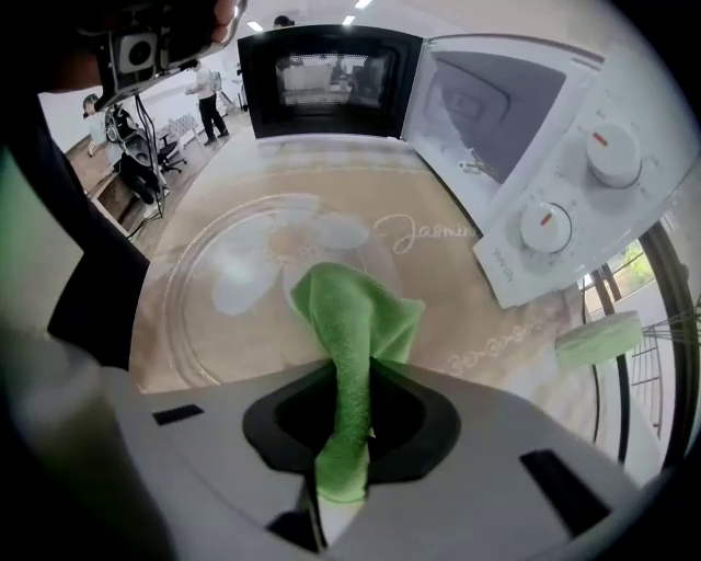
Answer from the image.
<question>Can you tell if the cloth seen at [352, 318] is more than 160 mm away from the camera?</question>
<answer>No</answer>
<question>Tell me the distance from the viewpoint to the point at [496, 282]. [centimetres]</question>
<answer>14</answer>
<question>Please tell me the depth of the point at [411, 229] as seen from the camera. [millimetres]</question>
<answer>195</answer>
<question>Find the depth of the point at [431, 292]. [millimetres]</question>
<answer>155</answer>
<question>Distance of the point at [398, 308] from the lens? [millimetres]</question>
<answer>117</answer>
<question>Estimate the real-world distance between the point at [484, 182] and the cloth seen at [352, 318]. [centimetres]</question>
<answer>33</answer>
